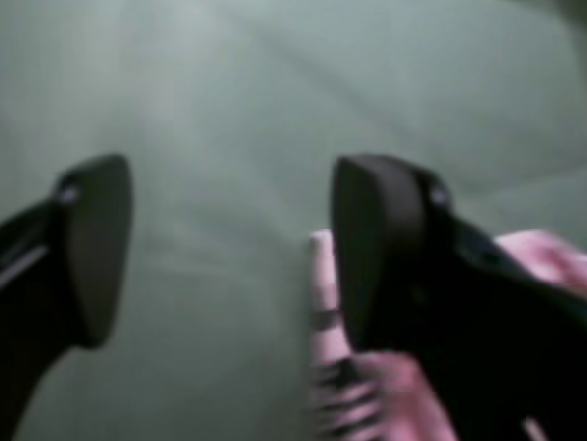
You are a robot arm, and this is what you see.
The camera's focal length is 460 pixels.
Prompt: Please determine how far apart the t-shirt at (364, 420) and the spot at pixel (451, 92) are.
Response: 0.321 meters

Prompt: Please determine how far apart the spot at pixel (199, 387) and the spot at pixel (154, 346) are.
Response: 0.031 meters

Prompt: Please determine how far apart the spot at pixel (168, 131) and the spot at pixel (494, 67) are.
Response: 0.358 meters

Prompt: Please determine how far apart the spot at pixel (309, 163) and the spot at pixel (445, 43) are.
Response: 0.237 meters

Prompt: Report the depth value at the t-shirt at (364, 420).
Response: 0.234 meters

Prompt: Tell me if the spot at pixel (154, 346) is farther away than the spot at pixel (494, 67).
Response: no

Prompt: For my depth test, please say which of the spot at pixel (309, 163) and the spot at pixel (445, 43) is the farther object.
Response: the spot at pixel (445, 43)

